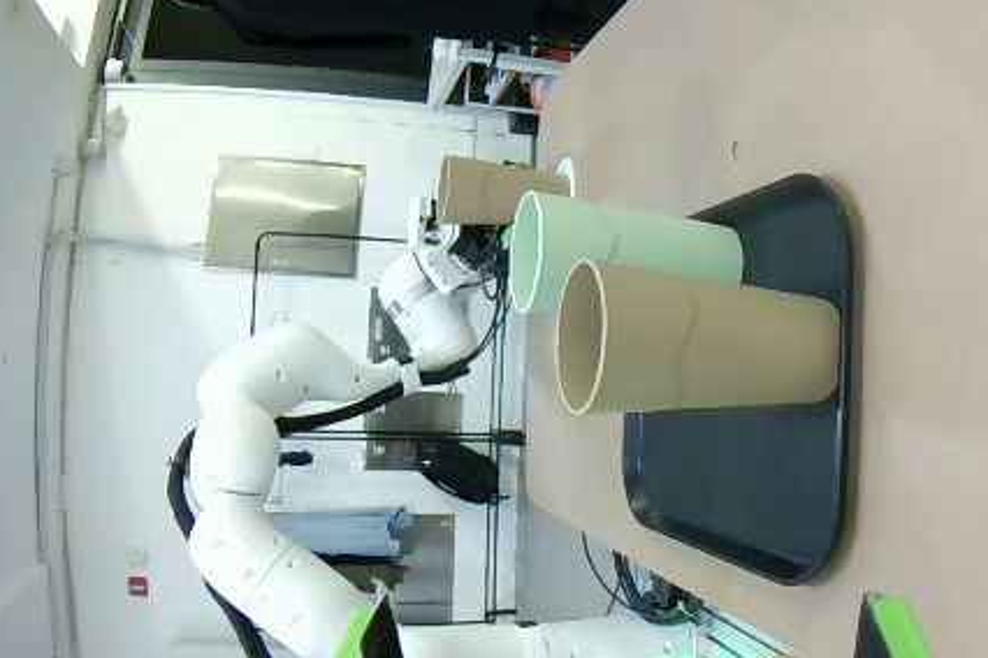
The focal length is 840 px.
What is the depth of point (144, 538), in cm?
380.5
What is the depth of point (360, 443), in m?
4.11
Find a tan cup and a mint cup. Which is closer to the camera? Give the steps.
Tan cup: at (645, 339), depth ≈ 43.1 cm
Mint cup: at (557, 235), depth ≈ 54.4 cm
Comparison: 43.1 < 54.4
Answer: tan cup
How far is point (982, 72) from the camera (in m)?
0.38
